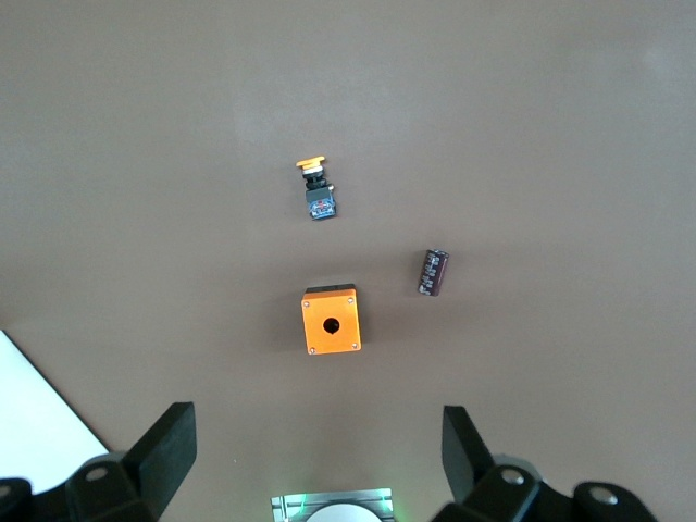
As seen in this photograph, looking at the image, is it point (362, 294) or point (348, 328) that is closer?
point (348, 328)

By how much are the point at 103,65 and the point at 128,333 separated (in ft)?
1.228

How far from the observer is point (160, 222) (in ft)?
1.944

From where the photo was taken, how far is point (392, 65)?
0.549 m

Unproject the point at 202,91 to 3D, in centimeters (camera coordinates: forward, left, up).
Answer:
(55.6, 19.6, 22.7)

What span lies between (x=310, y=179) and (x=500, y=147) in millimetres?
262

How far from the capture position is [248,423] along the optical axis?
0.660 m

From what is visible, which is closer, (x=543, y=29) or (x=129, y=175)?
(x=543, y=29)

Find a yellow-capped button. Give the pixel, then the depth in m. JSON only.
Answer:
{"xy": [317, 190], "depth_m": 0.559}

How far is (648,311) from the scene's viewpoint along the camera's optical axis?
24.41 inches

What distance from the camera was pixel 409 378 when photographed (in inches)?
25.34

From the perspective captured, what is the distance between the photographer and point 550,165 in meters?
0.575

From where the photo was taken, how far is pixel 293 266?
607 millimetres

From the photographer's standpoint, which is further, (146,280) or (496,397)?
(496,397)

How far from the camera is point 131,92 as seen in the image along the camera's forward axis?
0.556 m

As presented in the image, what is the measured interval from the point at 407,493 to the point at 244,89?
0.665 metres

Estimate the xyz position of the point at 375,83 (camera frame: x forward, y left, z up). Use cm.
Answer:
(55.3, -3.3, 23.7)

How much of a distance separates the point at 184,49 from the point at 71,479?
22.52 inches
